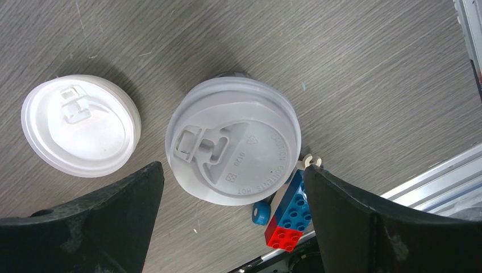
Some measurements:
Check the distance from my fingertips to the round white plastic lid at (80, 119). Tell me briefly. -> Close to 157 millimetres.
